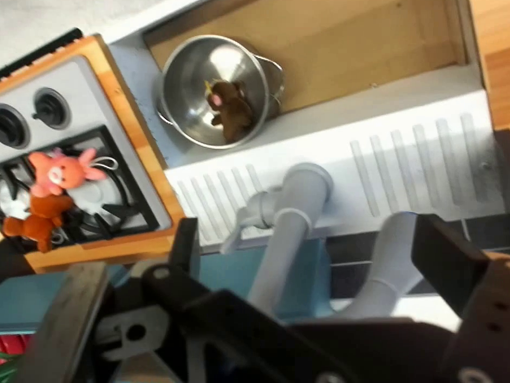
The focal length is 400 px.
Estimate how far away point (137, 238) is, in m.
0.520
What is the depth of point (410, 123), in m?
0.344
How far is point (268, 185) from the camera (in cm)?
42.3
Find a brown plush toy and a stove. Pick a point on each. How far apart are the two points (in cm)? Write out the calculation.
Brown plush toy: pixel (227, 101), depth ≈ 44.5 cm
Stove: pixel (53, 113), depth ≈ 44.1 cm
Offset in the image plane ≈ 19.3 cm
Depth offset = 44.5 − 44.1 = 0.4 cm
Straight-line distance = √(offset in the image plane² + depth offset²) = √(19.3² + 0.4²) = 19.3 cm
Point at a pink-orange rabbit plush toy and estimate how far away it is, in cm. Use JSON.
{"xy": [63, 170], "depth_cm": 43.8}
